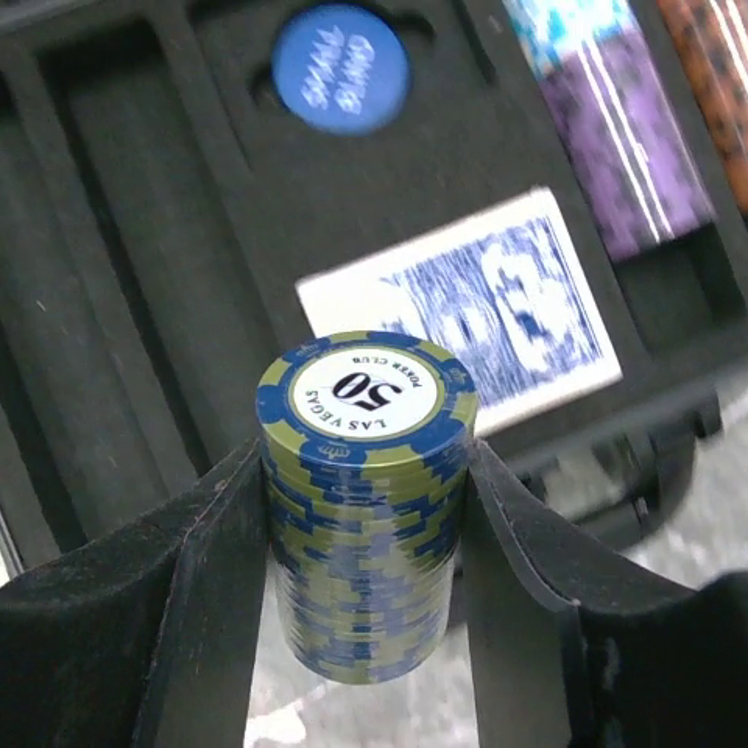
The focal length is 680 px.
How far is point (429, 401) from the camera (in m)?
0.120
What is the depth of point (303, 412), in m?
0.118
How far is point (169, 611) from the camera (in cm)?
7.8
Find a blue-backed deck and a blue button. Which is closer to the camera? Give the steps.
Blue-backed deck: at (463, 318), depth ≈ 22.3 cm
Blue button: at (338, 64), depth ≈ 24.6 cm
Comparison: 22.3 < 24.6
Closer to the camera: blue-backed deck
